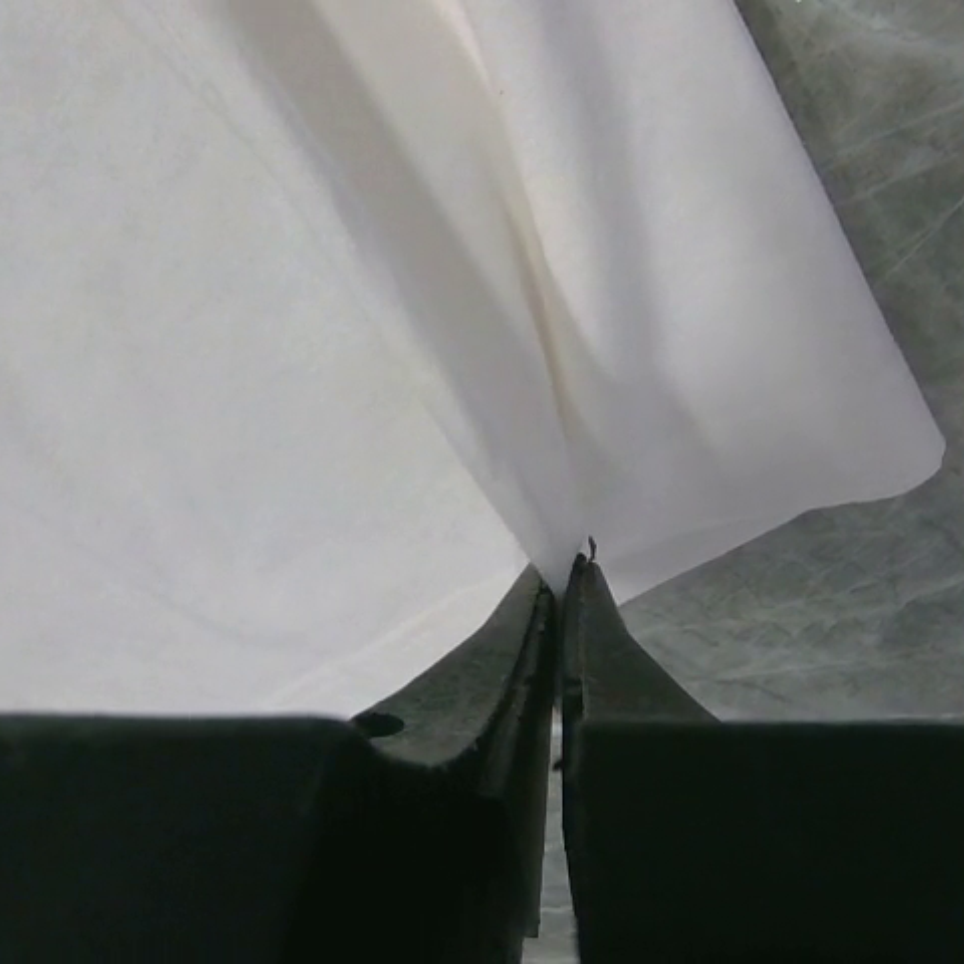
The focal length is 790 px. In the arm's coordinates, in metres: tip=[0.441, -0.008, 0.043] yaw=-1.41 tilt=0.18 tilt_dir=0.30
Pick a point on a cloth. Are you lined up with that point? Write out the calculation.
Cloth: pixel (235, 342)
Spot straight below the gripper: (570, 500)
Gap right in the image: about -0.063 m
Gap up in the image: about 0.034 m
Image right, in the arm's axes = (cos(yaw), sin(yaw)) = (cos(-1.41), sin(-1.41)) = (0.160, -0.987)
Image up, in the arm's axes = (-sin(yaw), cos(yaw)) = (0.987, 0.160)
Move = gap right * image right + gap up * image up = -0.063 * (0.160, -0.987) + 0.034 * (0.987, 0.160) = (0.023, 0.068) m
New position = tip + move = (0.441, -0.008) + (0.023, 0.068) = (0.464, 0.060) m
Distance to move = sqrt(0.023^2 + 0.068^2) = 0.072 m
Lined up (within 0.02 m)? 0.072 >= 0.02, so no
